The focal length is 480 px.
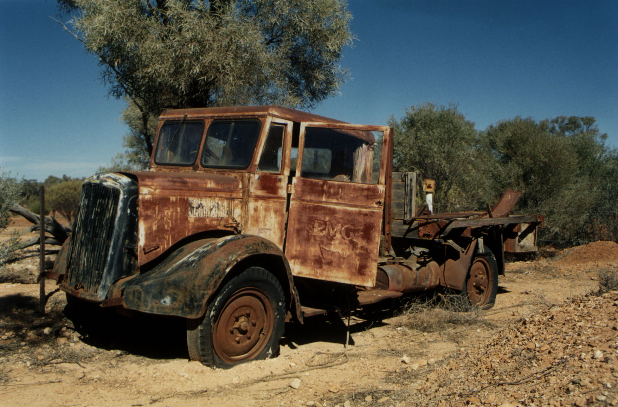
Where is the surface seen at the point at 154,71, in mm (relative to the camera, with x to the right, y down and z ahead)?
(-3089, -2645, 9570)

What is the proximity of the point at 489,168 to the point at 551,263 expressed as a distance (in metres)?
3.68

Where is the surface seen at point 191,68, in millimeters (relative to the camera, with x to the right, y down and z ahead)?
(-2369, -2722, 9594)

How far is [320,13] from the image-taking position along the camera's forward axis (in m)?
10.7

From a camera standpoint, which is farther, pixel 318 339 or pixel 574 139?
pixel 574 139

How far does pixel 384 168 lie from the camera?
4.75m

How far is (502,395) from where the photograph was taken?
116 inches

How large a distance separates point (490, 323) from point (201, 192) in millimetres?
3852

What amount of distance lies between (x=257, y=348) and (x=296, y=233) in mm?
1170

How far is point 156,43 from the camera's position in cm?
937

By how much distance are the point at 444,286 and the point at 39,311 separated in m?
5.10

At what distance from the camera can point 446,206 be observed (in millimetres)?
12352

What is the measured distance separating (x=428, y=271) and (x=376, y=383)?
263cm

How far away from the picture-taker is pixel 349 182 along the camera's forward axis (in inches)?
190

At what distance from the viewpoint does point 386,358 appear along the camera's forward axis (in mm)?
4602

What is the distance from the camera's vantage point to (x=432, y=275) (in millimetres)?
6273

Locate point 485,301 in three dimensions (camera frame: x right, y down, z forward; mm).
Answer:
(2617, 1455, 7074)

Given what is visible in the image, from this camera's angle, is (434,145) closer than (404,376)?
No

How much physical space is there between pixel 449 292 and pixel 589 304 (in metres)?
2.53

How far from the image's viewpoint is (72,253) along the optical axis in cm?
433

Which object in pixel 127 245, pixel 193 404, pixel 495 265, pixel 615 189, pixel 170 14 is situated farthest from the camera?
pixel 615 189

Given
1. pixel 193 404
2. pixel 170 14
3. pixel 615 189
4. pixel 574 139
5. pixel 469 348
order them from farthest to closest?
pixel 574 139 → pixel 615 189 → pixel 170 14 → pixel 469 348 → pixel 193 404
